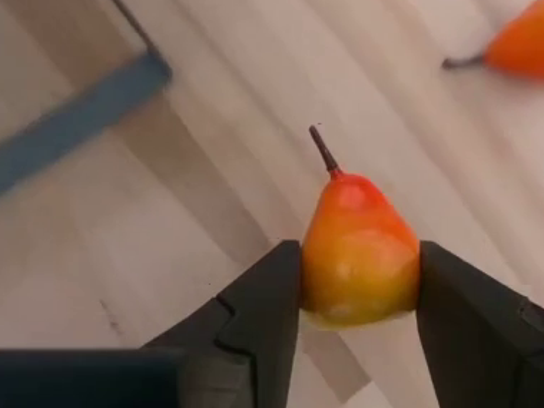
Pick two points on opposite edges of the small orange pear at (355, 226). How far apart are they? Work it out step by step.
Real size ≈ 2.3 cm
Edges: (309, 226), (408, 226)
Apparent size = 408 - 309 = 99 px
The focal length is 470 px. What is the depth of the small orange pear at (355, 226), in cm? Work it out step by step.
Depth = focal length * real size / apparent size = 470 * 2.3 / 99 = 10.9 cm
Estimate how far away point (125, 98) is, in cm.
16.4
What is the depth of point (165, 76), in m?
0.17
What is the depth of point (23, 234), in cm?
15.7
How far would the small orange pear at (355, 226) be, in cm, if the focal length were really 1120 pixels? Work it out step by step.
Depth = focal length * real size / apparent size = 1120 * 2.3 / 99 = 26.0 cm
